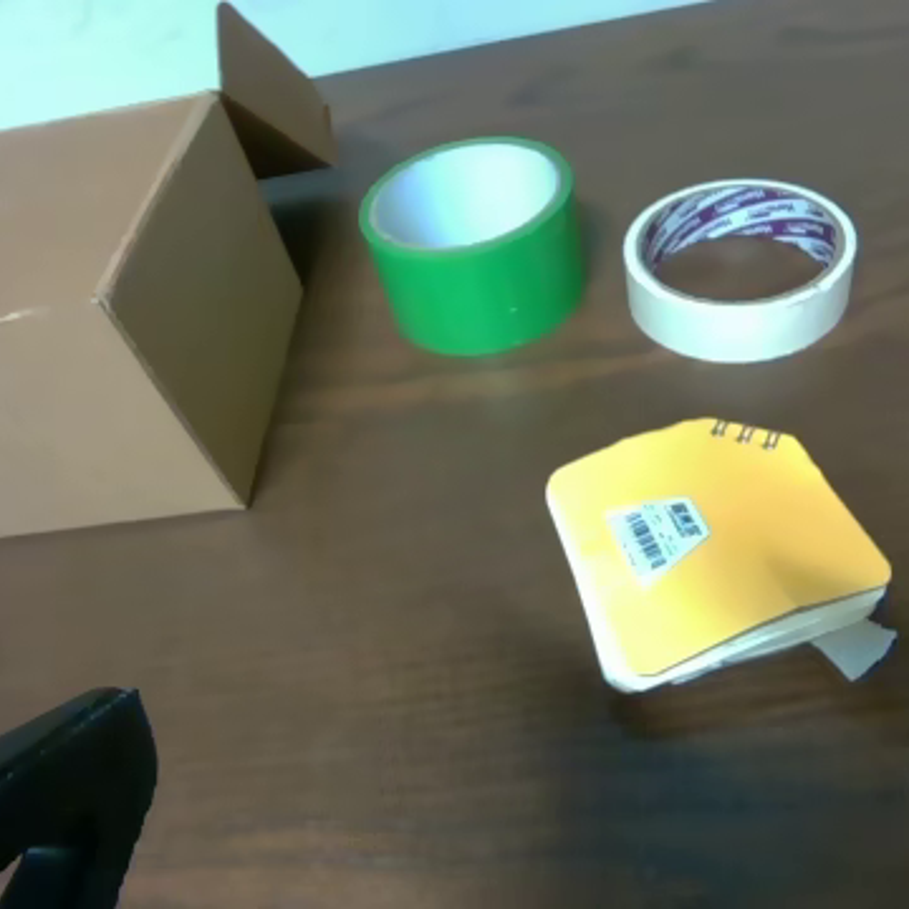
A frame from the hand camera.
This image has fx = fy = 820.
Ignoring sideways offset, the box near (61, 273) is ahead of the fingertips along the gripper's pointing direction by 29.4 centimeters.
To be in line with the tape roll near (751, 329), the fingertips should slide 7.9 centimeters to the right.
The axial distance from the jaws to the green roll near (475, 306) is 23.9 centimeters.
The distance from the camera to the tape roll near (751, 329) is 30.1 centimeters.
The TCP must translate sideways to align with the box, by 21.5 centimeters to the left.
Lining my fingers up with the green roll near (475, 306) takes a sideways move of 2.4 centimeters to the left.
